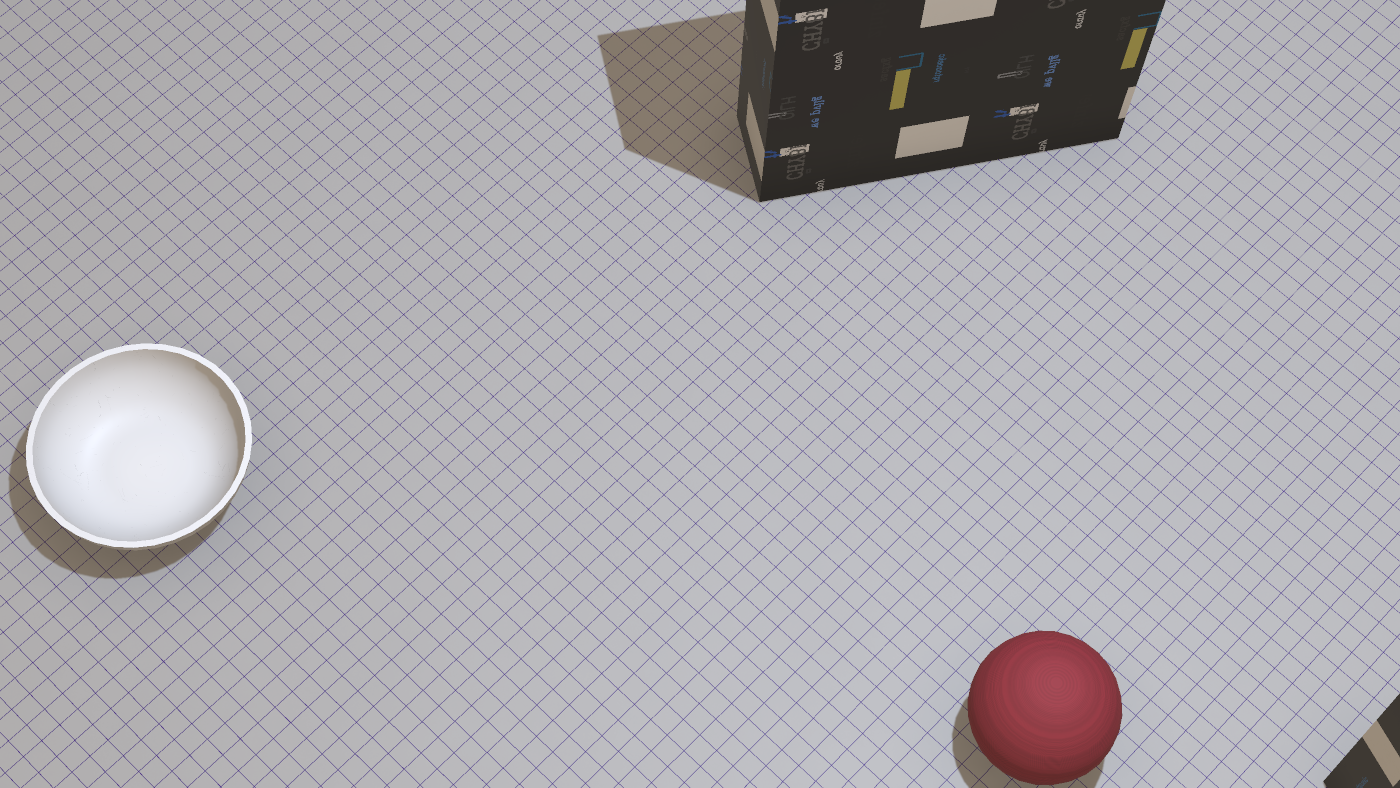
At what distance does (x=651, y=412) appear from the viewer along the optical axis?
1.216 metres

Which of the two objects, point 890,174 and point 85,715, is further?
point 890,174

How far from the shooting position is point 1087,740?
1093 millimetres

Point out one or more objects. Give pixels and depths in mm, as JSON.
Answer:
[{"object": "ball", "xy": [1044, 708], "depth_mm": 1089}]

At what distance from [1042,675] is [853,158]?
292 mm

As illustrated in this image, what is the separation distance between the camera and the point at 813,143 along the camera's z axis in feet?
4.020

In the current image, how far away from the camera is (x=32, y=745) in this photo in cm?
113.6

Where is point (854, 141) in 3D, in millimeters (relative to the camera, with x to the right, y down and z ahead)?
(75, -123, 1232)

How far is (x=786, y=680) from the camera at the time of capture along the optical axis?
3.805ft

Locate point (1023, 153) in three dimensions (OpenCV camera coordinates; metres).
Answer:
(0.164, -0.122, 1.281)

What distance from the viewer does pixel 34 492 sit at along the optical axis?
46.78 inches

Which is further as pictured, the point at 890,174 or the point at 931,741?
the point at 890,174

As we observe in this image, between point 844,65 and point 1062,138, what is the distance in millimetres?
161

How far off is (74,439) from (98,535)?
0.055 meters

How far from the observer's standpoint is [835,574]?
1.183m

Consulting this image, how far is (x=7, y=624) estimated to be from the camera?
3.806 feet

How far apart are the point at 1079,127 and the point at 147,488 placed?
1.608 ft

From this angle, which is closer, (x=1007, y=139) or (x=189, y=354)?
(x=189, y=354)
